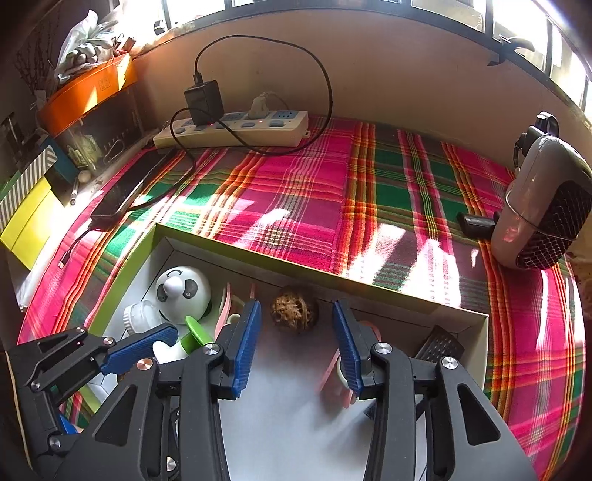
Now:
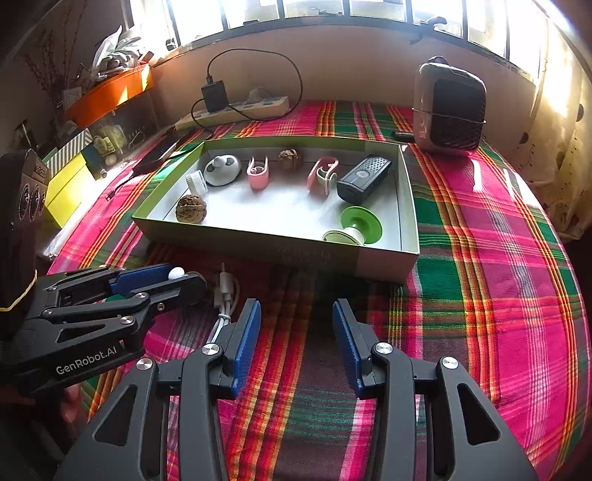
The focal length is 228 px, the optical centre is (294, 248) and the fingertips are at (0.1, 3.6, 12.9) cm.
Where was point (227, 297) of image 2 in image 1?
out of view
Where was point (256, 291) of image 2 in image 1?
out of view
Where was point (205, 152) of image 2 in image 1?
[162, 240]
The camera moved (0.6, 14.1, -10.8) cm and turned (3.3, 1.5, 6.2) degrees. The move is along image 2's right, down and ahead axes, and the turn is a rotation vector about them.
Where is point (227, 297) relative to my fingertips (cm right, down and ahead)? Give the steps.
In image 1: out of view, so can't triangulate
Depth ≈ 14.3 cm
Right of the camera ≈ -4.4 cm
Down from the camera ≈ 3.3 cm
From the fingertips = (right, down, depth) - fingertips = (-4.4, 3.3, 14.3) - (0.1, 3.6, 12.9) = (-4.5, -0.3, 1.4) cm
If I closed now, would that point be between the fingertips? maybe
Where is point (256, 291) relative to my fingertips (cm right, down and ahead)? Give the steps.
In image 1: out of view, so can't triangulate
Depth ≈ 15.8 cm
Right of the camera = (x - centre x) × depth / focal length = (256 - 294) × 15.8 / 228 = -2.6 cm
Down from the camera = (y - centre y) × depth / focal length = (291 - 248) × 15.8 / 228 = 3.0 cm
From the fingertips = (right, down, depth) - fingertips = (-2.6, 3.0, 15.8) - (0.1, 3.6, 12.9) = (-2.7, -0.6, 2.9) cm
If I closed now, would that point be between the fingertips? no
